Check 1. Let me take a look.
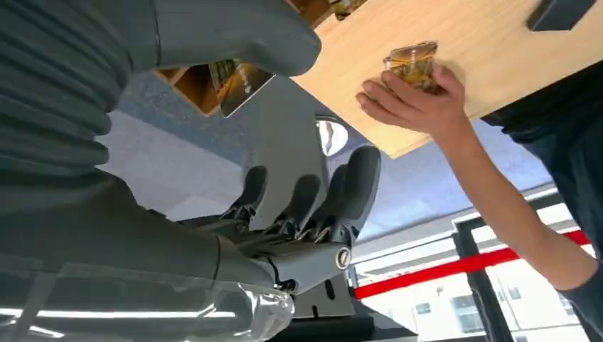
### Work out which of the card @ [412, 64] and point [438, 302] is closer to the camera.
That's the card @ [412, 64].

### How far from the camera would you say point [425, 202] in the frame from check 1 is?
Maybe 263.3 centimetres.

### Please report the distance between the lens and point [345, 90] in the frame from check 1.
41.5 centimetres, roughly.

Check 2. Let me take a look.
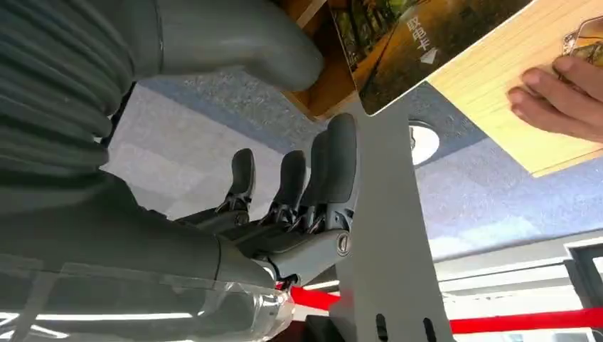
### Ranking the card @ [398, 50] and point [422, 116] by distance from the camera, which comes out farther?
Point [422, 116], it's more distant.

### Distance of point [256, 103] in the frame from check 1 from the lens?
About 101.0 centimetres from the camera.

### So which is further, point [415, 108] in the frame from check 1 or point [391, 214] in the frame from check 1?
Point [391, 214] in the frame from check 1 sits farther back.

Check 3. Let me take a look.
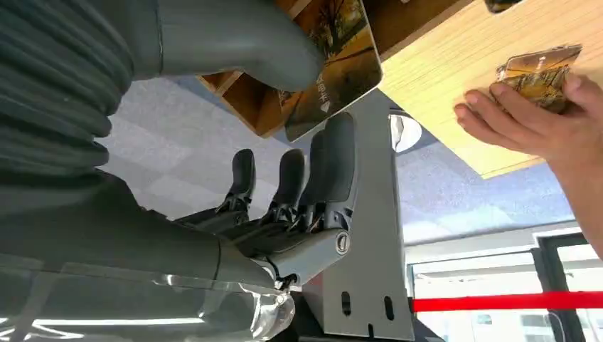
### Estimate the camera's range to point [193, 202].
Depth: 260.3 centimetres.

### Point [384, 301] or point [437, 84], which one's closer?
It's point [437, 84].

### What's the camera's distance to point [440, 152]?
About 170.6 centimetres from the camera.

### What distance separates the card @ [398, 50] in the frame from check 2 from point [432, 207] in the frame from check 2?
220.0 centimetres

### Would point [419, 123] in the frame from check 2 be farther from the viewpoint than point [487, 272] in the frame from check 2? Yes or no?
No.

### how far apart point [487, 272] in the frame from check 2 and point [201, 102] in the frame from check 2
291.9 centimetres

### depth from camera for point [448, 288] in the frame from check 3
329.8 centimetres.

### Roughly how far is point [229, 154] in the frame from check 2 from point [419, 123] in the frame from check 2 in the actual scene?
About 98.3 centimetres.

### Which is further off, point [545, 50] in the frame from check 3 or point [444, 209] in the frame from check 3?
Point [444, 209] in the frame from check 3 is further.

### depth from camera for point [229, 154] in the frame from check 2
168.7 centimetres.

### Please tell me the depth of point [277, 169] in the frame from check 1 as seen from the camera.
Looks like 89.2 centimetres.

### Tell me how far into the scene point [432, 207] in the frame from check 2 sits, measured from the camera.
About 210.9 centimetres from the camera.

